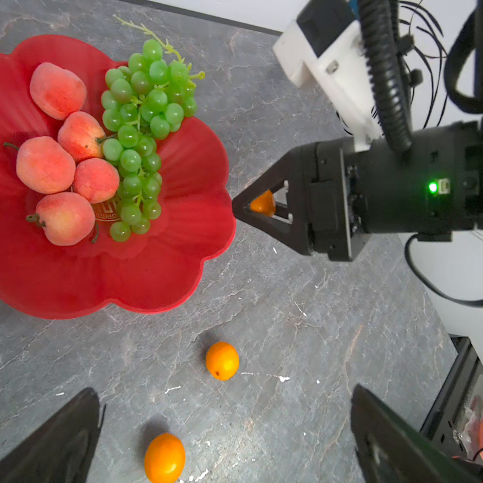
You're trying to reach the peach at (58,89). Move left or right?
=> left
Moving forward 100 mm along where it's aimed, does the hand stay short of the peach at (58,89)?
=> yes
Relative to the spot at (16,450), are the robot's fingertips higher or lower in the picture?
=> higher
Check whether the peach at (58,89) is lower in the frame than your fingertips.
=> no
